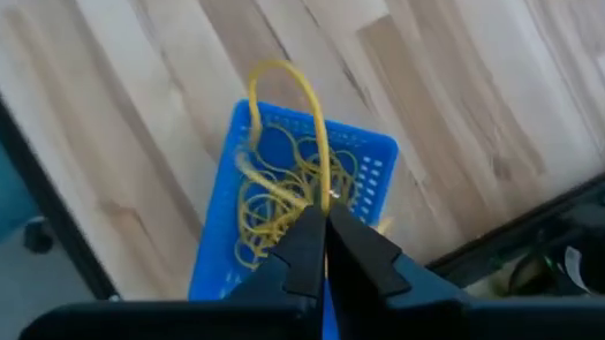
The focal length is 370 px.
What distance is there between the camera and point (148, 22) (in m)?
0.30

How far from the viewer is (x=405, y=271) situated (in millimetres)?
67

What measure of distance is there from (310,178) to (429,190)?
10.1cm

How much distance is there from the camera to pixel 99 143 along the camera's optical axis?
12.18 inches

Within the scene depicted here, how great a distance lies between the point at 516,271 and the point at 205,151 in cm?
27.7

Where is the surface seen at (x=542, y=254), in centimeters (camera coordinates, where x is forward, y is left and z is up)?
(30.4, -19.1, -6.7)

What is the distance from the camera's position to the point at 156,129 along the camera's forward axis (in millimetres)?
309

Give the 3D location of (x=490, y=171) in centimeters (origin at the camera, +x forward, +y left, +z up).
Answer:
(31.6, -15.7, -0.1)

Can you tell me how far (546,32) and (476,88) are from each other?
71 mm

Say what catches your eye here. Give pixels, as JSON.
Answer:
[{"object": "yellow rubber band", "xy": [292, 122]}]

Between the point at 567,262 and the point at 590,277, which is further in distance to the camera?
the point at 567,262

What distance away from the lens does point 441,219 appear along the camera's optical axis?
1.050 feet

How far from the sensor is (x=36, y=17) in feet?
0.97

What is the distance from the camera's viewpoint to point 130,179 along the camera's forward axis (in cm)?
31.3

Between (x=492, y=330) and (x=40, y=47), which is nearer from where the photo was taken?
(x=492, y=330)

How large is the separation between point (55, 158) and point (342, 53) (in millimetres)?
257

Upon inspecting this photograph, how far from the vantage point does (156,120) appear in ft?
1.01
